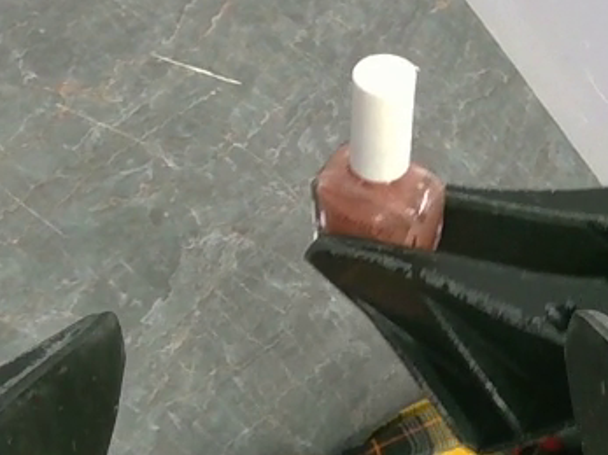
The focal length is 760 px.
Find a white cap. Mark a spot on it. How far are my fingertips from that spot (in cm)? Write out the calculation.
Where the fingertips would meet: at (345, 331), depth ~ 14.9 cm
White cap: at (382, 72), depth ~ 18.6 cm
Ahead = object depth - fingertip depth = 18.6 - 14.9 = 3.7 cm
Right of the fingertips ~ 0.9 cm
Down from the fingertips ~ -5.9 cm
Straight-line distance = sqrt(ahead**2 + right**2 + down**2) = sqrt(3.7**2 + 0.9**2 + (-5.9)**2) = 7.0 cm
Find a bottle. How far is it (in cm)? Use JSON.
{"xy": [377, 195], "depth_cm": 20.7}
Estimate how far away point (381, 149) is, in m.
0.196
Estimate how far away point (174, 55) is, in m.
0.552
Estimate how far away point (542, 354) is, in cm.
19.1
